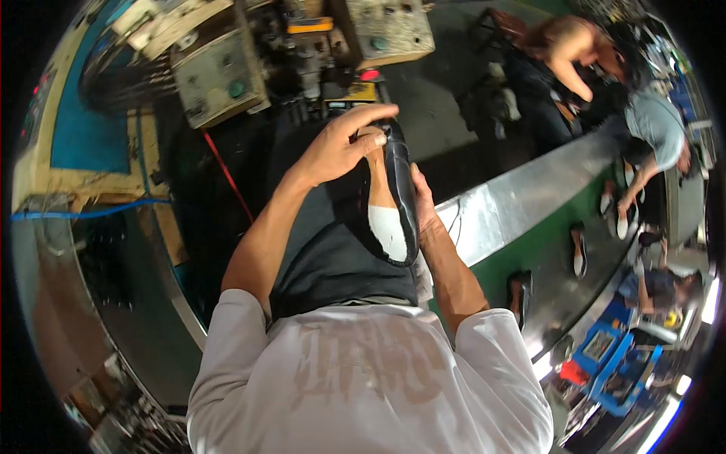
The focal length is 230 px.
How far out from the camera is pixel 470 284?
0.401m

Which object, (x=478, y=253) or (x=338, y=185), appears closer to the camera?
(x=338, y=185)

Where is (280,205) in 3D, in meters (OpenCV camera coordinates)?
(-0.124, -0.024, 0.309)

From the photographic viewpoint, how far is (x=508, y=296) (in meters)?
0.757

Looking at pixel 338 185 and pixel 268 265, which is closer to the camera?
pixel 268 265

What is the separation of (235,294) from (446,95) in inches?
62.43

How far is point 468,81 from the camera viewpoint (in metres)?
1.352

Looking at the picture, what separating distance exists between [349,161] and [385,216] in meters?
0.114

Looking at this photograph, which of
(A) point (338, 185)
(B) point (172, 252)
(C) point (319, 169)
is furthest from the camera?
(B) point (172, 252)

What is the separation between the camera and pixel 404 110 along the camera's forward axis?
1.344 m

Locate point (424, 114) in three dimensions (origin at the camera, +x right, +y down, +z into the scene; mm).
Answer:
(352, -679, 1341)

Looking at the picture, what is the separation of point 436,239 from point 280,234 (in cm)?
28.9

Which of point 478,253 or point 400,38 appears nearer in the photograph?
point 400,38

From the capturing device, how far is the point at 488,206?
68.6 centimetres

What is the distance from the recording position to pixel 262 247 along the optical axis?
31.9cm

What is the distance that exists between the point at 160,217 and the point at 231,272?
59.2 cm

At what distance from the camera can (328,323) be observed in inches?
14.24

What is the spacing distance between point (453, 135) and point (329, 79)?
877 millimetres

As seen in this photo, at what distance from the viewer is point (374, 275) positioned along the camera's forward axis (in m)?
0.463

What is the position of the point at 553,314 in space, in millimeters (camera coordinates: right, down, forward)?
(984, 494, 882)

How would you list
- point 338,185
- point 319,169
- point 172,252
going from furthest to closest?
point 172,252 → point 338,185 → point 319,169

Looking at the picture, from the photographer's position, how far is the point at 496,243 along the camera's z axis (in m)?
0.702

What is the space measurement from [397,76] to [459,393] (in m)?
1.591
